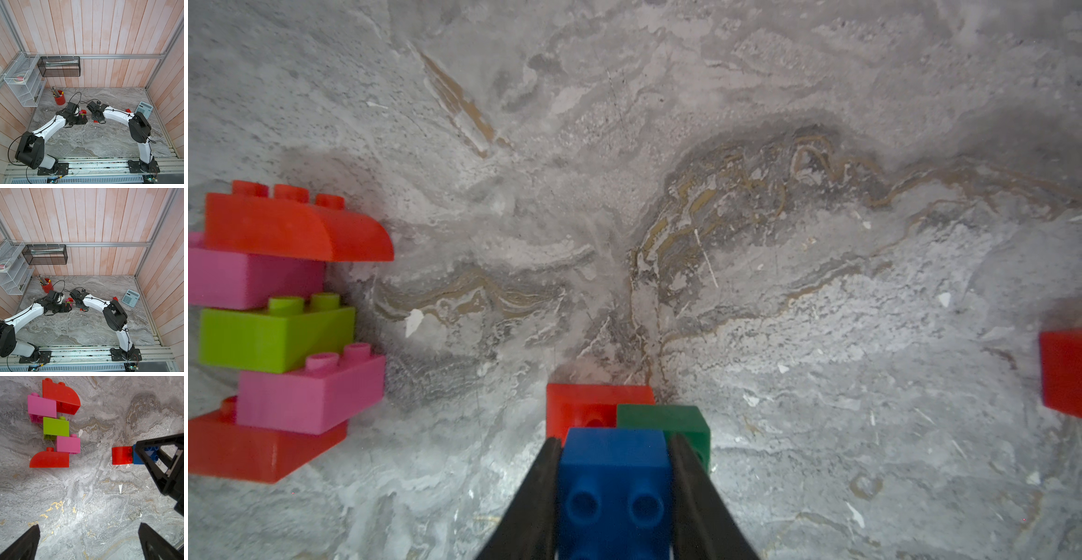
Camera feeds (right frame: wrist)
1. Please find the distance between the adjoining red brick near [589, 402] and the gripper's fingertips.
0.034 m
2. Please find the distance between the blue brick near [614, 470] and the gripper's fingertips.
0.020 m
